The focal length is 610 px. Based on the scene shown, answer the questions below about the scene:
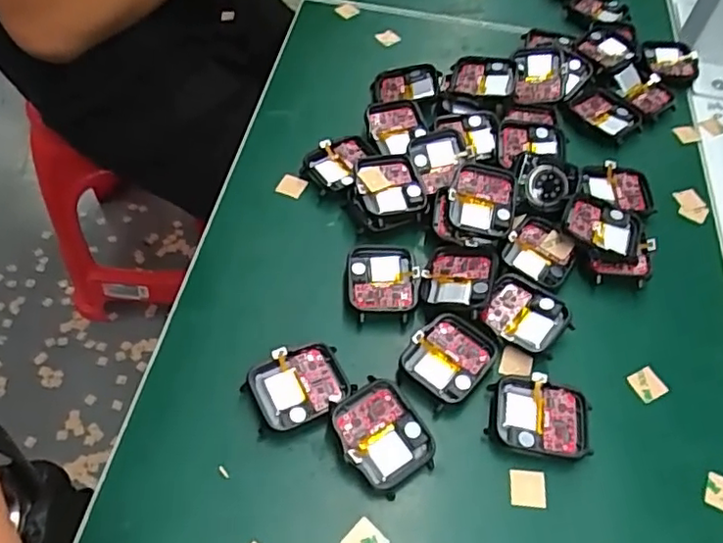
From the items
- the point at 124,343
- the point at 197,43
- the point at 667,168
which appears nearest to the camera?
the point at 667,168

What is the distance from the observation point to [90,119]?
0.726 metres

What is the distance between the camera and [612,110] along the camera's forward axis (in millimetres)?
420

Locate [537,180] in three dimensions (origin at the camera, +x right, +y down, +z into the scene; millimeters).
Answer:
(103, -53, 360)

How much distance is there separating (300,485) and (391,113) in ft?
0.781

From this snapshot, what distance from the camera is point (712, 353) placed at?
0.322m

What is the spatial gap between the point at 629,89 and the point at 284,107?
24.2cm

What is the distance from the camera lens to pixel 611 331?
32.6 centimetres

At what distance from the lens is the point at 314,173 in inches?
14.69

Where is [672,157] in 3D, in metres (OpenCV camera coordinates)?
(0.208, -0.076, 0.412)

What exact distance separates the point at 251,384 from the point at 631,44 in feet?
1.240

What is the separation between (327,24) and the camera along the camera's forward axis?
48.2 centimetres

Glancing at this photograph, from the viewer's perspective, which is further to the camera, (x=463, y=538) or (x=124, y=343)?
(x=124, y=343)

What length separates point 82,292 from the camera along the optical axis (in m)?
1.054

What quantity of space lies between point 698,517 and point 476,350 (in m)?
0.121

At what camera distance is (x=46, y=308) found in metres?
1.128

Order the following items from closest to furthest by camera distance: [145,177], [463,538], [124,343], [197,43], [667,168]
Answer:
[463,538]
[667,168]
[197,43]
[145,177]
[124,343]

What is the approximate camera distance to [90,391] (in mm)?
1037

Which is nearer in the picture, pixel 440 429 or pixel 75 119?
pixel 440 429

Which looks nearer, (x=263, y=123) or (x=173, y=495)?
(x=173, y=495)

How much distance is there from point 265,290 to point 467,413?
0.405 feet

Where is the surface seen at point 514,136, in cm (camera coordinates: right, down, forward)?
(9.5, -8.4, 38.2)

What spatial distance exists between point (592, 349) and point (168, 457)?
0.700 ft
